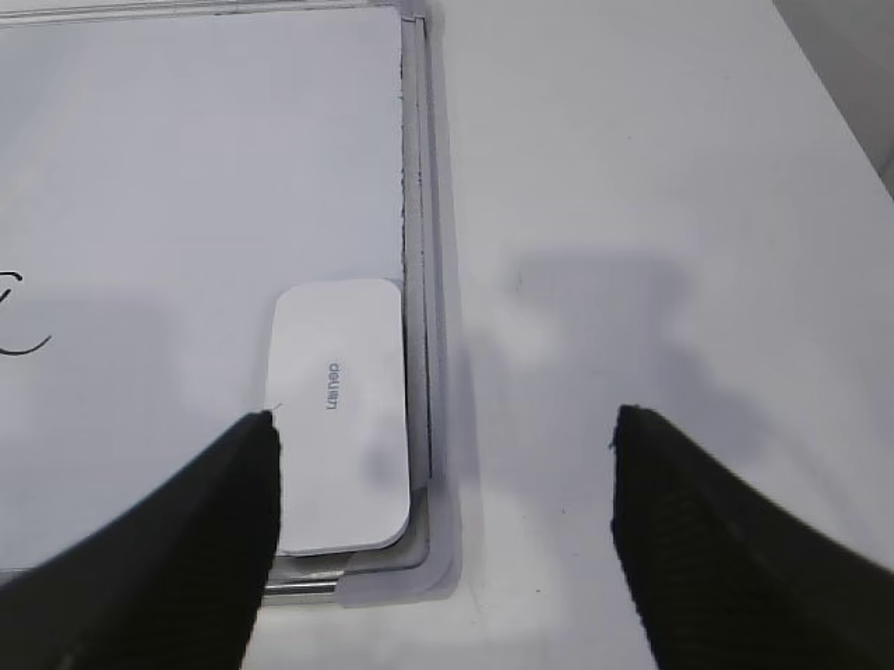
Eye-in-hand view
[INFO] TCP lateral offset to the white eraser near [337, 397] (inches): 1.7 to the left
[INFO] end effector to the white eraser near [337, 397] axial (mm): 152
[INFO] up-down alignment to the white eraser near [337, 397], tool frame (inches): 3.2 down
